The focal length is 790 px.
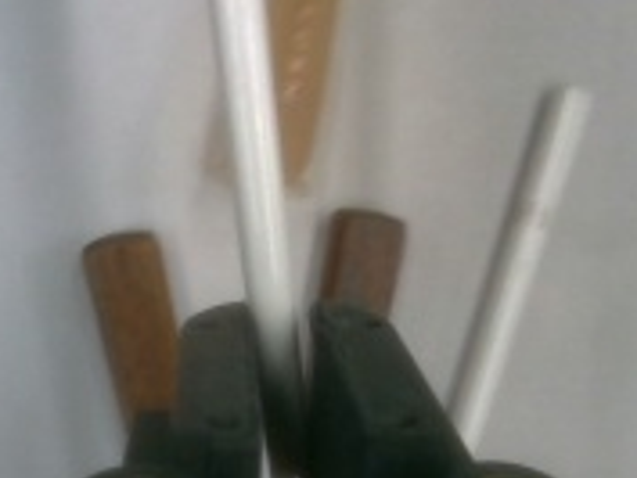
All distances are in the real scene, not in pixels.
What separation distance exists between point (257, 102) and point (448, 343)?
0.109 meters

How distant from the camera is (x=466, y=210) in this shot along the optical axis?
187mm

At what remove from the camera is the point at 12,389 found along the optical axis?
0.159 metres

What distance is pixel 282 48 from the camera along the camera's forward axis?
6.35 inches

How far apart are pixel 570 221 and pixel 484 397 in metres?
0.046

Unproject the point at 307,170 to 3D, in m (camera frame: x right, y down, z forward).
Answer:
(-0.003, -0.015, 0.177)

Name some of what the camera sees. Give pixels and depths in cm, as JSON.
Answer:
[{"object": "rod", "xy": [250, 152], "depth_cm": 8.9}]

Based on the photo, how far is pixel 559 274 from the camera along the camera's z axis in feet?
0.630

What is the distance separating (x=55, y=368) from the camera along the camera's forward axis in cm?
16.1

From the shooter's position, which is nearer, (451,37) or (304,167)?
(304,167)

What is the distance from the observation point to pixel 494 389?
187 mm

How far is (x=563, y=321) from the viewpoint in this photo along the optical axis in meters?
0.192

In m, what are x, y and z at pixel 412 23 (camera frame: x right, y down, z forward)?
(0.020, -0.048, 0.185)

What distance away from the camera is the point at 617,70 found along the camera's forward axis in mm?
197

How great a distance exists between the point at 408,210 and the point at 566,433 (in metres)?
0.066

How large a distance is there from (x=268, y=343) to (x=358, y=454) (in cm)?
2.0

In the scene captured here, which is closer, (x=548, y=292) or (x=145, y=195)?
(x=145, y=195)

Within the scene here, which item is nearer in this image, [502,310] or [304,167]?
[304,167]
